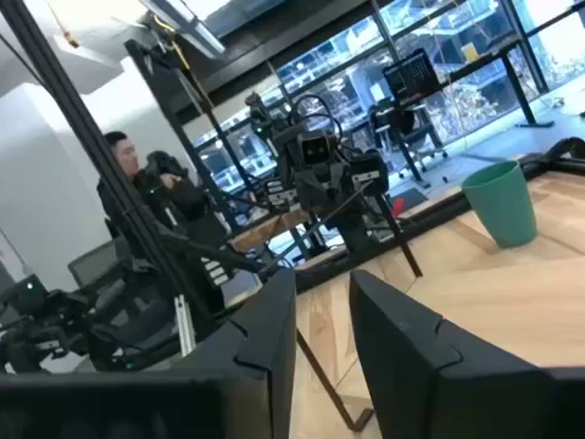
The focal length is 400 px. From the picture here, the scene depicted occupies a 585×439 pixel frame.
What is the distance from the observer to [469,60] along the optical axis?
4.235 m

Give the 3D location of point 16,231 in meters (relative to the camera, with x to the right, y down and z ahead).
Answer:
(-2.935, 0.123, 4.198)

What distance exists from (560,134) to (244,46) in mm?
3341

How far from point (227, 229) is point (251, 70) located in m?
2.946

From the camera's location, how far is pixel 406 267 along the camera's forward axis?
64.5 centimetres

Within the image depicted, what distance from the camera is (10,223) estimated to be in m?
4.190

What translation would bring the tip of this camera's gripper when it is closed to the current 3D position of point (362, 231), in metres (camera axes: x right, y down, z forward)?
(0.123, 0.004, 0.654)

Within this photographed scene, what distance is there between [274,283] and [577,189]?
2.179 ft

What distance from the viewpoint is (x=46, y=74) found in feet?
2.293

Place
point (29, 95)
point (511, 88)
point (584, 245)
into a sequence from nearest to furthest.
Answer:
point (584, 245) → point (29, 95) → point (511, 88)

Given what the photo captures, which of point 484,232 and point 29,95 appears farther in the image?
point 29,95

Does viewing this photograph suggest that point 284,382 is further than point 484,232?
No

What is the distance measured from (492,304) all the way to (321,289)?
1.354 ft

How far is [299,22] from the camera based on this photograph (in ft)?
14.455

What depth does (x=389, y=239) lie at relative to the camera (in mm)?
758

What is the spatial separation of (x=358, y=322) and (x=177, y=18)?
344.0 cm

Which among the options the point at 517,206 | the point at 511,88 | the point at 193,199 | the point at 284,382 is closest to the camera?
the point at 284,382

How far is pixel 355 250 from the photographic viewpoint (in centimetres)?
77.8

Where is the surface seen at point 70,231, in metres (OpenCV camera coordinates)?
(-2.335, 0.121, 4.155)

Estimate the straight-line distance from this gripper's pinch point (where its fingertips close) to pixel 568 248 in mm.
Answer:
479

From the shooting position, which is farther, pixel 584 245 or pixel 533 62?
pixel 533 62

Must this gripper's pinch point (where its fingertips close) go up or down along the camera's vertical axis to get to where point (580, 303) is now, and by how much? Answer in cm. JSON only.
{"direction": "down", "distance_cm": 4.9}

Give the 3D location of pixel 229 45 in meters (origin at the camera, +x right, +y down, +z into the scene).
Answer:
(-0.719, -1.988, 4.520)

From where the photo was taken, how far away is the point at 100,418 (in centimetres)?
3.5

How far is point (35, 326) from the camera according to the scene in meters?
0.770

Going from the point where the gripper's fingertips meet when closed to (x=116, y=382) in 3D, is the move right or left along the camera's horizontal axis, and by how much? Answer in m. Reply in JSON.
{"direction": "left", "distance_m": 0.027}

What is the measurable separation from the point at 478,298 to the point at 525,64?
15.639 ft
